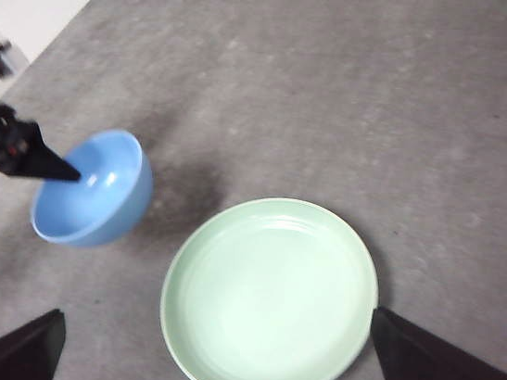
* **the blue bowl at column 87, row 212 depth along approach from the gripper tips:** 0.34 meters
* **tool tip to the green plate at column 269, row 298:** 0.28 meters
* **the blue bowl lateral offset from the gripper axis:** Left: 0.15 meters
